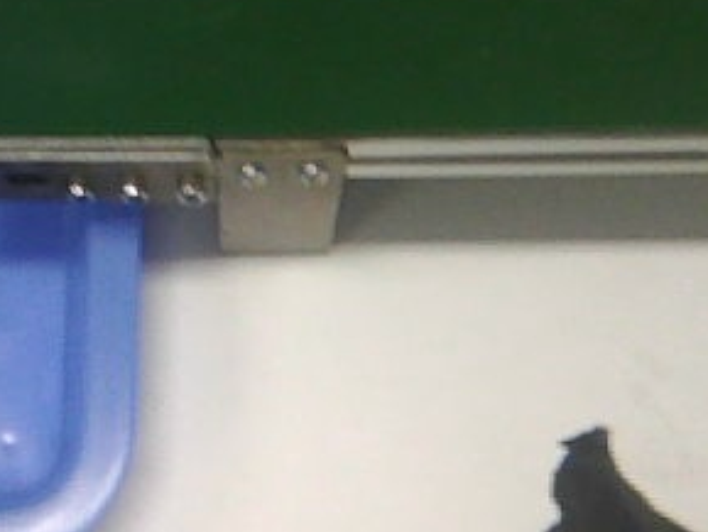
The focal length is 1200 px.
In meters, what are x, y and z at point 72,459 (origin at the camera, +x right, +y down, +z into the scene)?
(-0.077, 0.053, 0.321)

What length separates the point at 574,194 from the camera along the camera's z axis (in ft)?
1.269

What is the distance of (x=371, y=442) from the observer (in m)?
0.354

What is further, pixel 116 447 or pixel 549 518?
pixel 549 518

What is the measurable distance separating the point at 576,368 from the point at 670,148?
3.08 inches

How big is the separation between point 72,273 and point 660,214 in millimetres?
181

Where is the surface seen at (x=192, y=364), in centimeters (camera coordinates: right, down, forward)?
(-4.8, 2.9, 35.5)

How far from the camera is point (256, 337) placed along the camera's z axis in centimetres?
36.1

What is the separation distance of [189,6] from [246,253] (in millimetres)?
83

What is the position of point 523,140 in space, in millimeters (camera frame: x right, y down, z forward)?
(42, -31, 313)

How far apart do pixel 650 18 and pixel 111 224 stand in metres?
0.153

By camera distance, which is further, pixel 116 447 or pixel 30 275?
pixel 30 275

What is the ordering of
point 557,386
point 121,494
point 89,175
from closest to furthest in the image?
1. point 89,175
2. point 121,494
3. point 557,386

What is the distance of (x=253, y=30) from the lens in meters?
0.315

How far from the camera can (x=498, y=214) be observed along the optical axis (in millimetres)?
382

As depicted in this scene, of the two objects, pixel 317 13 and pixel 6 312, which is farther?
pixel 6 312

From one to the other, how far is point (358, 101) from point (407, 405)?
97 mm

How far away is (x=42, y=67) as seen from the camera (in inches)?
12.01

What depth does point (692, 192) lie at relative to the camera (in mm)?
390

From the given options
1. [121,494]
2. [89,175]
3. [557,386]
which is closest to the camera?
[89,175]

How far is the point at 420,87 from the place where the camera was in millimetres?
313

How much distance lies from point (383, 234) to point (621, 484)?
0.874ft

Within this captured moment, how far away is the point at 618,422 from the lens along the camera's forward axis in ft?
1.192
